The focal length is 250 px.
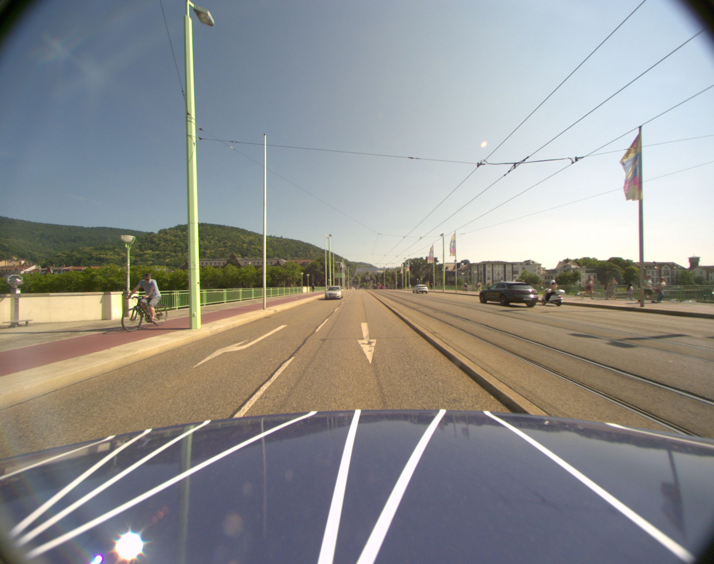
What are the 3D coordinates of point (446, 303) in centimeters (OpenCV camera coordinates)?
(635, 137, 1815)

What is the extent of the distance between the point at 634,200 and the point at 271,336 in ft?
63.7

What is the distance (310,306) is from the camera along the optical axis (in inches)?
778

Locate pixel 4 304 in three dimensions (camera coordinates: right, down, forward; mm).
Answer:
(-11581, 636, 8207)

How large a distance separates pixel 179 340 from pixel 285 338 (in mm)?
2867

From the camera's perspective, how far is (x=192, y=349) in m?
6.93

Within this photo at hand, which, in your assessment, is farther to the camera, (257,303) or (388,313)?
(257,303)

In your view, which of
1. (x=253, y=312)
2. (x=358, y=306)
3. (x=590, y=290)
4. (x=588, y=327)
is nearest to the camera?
(x=588, y=327)

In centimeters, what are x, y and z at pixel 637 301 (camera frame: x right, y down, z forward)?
(1812, 109, 1629)

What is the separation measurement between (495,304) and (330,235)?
112ft

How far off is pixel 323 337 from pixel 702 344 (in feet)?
31.1

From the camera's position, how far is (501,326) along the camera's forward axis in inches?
343

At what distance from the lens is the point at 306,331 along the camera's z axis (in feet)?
30.3

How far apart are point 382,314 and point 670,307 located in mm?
16217

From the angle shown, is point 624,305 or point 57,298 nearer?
point 57,298

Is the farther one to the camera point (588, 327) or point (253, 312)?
point (253, 312)

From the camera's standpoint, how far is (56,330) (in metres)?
8.29

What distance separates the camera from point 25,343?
6642mm

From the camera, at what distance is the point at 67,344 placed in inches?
258

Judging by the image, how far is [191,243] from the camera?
7989 millimetres

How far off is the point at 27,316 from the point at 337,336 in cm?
1059

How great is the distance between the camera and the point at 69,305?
919cm

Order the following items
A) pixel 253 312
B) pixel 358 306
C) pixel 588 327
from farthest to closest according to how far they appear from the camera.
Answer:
pixel 358 306, pixel 253 312, pixel 588 327
